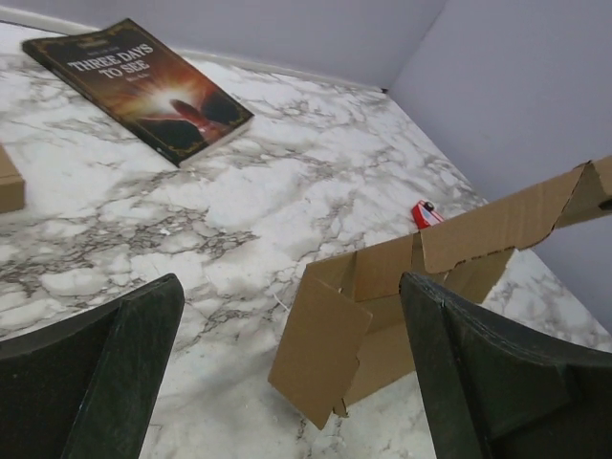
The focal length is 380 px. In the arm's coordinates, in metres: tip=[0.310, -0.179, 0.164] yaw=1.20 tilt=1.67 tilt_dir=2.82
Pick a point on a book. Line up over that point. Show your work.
Book: pixel (118, 66)
Where the gripper would land: (190, 415)
Offset right in the image ≈ -0.170 m
Offset up in the image ≈ 0.350 m
Image right, in the arm's axes = (cos(yaw), sin(yaw)) = (cos(1.20), sin(1.20)) = (0.362, 0.932)
Image up, in the arm's axes = (-sin(yaw), cos(yaw)) = (-0.932, 0.362)
Move = offset right * image right + offset up * image up = -0.170 * (0.362, 0.932) + 0.350 * (-0.932, 0.362) = (-0.388, -0.032) m
New position = tip + move = (0.310, -0.179) + (-0.388, -0.032) = (-0.078, -0.211) m
Distance to move = sqrt((-0.388)^2 + (-0.032)^2) = 0.389 m
Lined up before moving (within 0.02 m)? 0.389 >= 0.02, so no
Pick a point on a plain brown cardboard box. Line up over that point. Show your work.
Plain brown cardboard box: pixel (345, 346)
Where the gripper would land: (190, 415)
Offset right in the image ≈ 0.059 m
Offset up in the image ≈ 0.014 m
Image right, in the arm's axes = (cos(yaw), sin(yaw)) = (cos(1.20), sin(1.20)) = (0.362, 0.932)
Image up, in the arm's axes = (-sin(yaw), cos(yaw)) = (-0.932, 0.362)
Move = offset right * image right + offset up * image up = 0.059 * (0.362, 0.932) + 0.014 * (-0.932, 0.362) = (0.008, 0.060) m
New position = tip + move = (0.310, -0.179) + (0.008, 0.060) = (0.318, -0.119) m
Distance to move = sqrt(0.008^2 + 0.060^2) = 0.061 m
Lined up before moving (within 0.02 m)? 0.061 >= 0.02, so no
